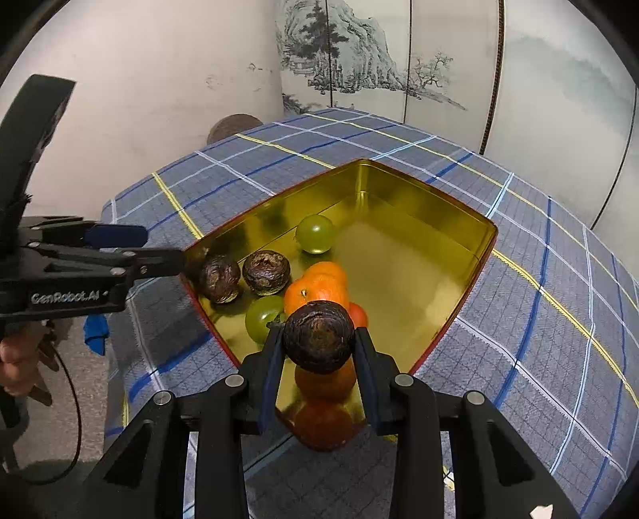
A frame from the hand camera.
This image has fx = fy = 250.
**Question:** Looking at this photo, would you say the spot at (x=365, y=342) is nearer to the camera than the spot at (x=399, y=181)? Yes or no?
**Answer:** Yes.

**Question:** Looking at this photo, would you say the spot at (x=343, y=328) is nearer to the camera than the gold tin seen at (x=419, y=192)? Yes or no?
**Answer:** Yes.

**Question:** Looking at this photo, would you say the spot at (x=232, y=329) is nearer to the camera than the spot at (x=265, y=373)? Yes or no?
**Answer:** No.

